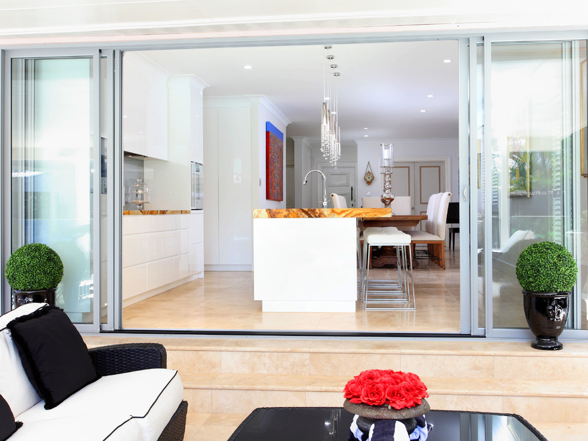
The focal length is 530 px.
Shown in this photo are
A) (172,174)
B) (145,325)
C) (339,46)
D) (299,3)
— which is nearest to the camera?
(299,3)

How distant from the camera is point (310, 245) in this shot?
4299 mm

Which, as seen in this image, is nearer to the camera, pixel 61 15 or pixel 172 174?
pixel 61 15

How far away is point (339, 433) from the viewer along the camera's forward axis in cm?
174

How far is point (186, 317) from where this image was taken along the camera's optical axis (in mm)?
4107

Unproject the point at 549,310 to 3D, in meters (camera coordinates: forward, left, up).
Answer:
(3.08, -1.48, -0.52)

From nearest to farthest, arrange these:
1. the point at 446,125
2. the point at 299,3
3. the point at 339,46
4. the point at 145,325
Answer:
the point at 299,3, the point at 145,325, the point at 339,46, the point at 446,125

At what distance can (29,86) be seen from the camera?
3.71 metres

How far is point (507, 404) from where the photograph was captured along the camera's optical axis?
9.28 feet

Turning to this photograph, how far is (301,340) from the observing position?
11.0 ft

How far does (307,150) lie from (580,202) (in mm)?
9156

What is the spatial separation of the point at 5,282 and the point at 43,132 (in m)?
1.08

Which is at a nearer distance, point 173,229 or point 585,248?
point 585,248

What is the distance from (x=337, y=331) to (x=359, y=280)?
8.85ft

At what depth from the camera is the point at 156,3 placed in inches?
121

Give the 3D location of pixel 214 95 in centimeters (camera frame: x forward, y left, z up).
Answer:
(719, 108, 170)

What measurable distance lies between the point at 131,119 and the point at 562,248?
3.85 m

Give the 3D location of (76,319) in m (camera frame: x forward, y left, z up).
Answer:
(3.69, 1.53, -0.70)

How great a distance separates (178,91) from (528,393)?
489 cm

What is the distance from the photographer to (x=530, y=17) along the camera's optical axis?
320cm

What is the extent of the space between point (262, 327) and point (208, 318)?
585 mm

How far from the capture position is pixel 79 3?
10.0 feet
